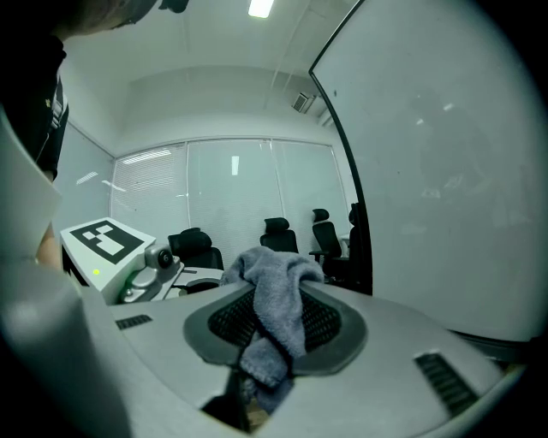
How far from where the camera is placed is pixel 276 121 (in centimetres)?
171.1

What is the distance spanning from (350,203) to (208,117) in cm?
253.5

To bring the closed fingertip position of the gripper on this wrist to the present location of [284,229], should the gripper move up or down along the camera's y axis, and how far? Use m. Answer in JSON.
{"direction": "down", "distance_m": 0.106}

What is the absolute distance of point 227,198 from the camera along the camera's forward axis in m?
1.428

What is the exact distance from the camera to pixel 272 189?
160.1 centimetres

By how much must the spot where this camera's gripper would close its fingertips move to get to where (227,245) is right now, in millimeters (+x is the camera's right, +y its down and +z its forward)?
(-513, 271, 1267)

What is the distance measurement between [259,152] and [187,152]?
933mm

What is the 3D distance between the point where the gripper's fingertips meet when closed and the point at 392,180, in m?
0.318

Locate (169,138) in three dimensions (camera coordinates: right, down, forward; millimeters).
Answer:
(-1366, -1028, 1266)

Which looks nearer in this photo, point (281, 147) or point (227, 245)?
point (227, 245)

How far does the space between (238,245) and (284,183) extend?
0.964 m

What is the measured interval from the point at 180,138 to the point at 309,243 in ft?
7.262

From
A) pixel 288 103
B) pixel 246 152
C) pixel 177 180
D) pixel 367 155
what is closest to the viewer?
pixel 367 155

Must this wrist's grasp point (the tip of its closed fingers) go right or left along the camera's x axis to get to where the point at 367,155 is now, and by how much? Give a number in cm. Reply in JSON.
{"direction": "right", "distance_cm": 24.0}

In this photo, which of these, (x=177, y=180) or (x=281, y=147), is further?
(x=281, y=147)

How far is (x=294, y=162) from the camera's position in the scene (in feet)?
5.722

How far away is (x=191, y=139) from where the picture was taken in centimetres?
133.9

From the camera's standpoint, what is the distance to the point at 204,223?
1326mm

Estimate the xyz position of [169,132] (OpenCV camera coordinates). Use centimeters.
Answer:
(-139.6, -113.1, 126.6)

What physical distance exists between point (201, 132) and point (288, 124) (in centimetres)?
127.6

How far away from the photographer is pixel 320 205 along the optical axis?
178.1 centimetres

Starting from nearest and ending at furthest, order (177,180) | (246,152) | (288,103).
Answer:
(177,180)
(246,152)
(288,103)

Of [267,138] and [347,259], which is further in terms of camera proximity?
[267,138]

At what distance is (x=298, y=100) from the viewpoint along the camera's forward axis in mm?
1680

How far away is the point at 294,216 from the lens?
164.6 centimetres

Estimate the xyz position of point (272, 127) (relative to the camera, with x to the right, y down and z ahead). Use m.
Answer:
(-0.018, -1.305, 1.685)

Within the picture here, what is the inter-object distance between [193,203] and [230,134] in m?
1.018
